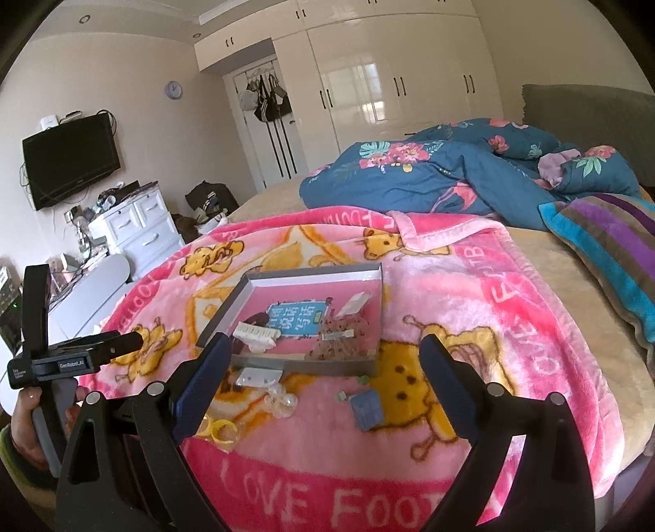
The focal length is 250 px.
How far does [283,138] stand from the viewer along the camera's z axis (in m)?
3.11

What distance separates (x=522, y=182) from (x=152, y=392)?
30.06 inches

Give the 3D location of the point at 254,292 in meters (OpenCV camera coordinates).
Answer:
(-0.161, 0.053, 0.553)

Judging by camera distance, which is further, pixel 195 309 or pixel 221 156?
pixel 221 156

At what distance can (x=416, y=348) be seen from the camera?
0.33 metres

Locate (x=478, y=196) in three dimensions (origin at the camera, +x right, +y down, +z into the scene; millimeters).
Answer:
(426, -201, 585)

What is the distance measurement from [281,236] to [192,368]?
689 mm

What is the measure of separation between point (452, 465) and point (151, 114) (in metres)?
2.77

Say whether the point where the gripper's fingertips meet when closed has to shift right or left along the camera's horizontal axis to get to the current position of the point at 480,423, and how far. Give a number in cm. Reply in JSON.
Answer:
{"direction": "right", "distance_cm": 4.7}

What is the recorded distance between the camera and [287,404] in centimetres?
27.5

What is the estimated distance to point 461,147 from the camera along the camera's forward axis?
54.4cm

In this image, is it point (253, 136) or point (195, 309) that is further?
point (253, 136)

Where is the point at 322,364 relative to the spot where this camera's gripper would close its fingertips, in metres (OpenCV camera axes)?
(-0.005, 0.089, 0.184)

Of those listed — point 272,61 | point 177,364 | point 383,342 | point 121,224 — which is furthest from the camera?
point 272,61

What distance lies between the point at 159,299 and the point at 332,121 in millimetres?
2505

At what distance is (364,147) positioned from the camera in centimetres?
76.4

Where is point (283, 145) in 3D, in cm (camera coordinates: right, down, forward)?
(-57.8, -171.0, 316.8)

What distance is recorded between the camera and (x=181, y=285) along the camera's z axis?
64.1 centimetres

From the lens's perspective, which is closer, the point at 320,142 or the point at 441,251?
the point at 441,251

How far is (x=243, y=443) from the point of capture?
249mm

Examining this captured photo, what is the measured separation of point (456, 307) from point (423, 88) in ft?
8.74

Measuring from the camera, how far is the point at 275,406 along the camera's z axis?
0.893 ft

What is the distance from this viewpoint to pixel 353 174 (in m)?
0.72

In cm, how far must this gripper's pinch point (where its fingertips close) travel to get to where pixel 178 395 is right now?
8.1

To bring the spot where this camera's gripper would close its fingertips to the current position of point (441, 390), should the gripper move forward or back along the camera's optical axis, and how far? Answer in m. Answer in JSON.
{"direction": "back", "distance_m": 0.047}

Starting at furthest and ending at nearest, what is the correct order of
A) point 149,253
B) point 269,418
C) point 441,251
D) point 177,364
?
point 149,253, point 441,251, point 177,364, point 269,418

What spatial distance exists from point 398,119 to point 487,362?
8.767ft
